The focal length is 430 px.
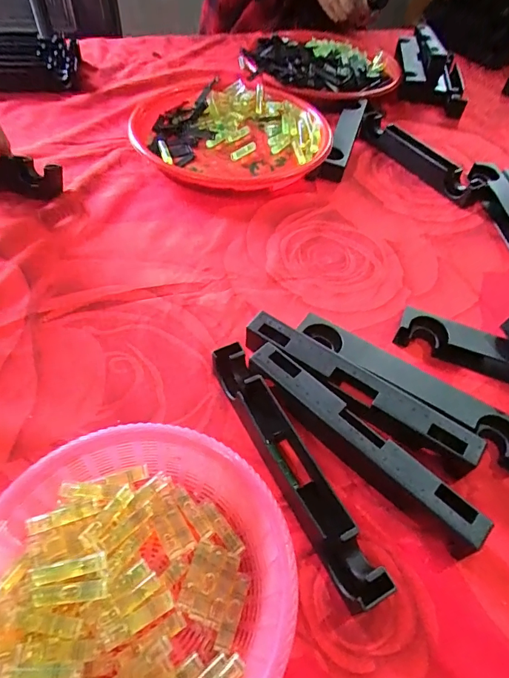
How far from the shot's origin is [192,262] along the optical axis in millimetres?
429

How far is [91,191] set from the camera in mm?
489

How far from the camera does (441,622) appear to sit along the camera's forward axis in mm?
261

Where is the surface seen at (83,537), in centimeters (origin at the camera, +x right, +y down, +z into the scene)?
(-9.9, 11.6, 25.1)

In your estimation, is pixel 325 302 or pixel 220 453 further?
pixel 325 302

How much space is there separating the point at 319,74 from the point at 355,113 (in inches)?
3.89

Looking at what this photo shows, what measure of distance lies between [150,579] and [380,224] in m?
0.420

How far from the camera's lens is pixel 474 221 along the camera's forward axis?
1.698ft

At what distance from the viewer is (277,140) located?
0.580 m

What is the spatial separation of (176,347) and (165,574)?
0.570ft

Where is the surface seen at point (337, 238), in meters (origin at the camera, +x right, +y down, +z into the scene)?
(0.091, -0.111, 0.474)

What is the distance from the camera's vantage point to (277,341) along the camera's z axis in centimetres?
35.0

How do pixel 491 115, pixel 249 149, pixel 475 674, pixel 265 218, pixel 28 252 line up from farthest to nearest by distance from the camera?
pixel 491 115 > pixel 249 149 > pixel 265 218 > pixel 28 252 > pixel 475 674

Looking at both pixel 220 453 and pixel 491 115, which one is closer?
pixel 220 453

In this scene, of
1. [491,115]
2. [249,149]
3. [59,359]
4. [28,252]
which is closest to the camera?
[59,359]

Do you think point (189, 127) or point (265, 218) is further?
point (189, 127)

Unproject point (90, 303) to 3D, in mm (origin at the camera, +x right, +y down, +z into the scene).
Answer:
(-148, -32, 390)

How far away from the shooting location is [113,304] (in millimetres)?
393

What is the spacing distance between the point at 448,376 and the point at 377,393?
3.49 inches

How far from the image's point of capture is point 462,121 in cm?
67.0

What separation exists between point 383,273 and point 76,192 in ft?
1.136

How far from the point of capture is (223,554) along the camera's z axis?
26.9 centimetres

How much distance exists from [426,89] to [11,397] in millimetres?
738
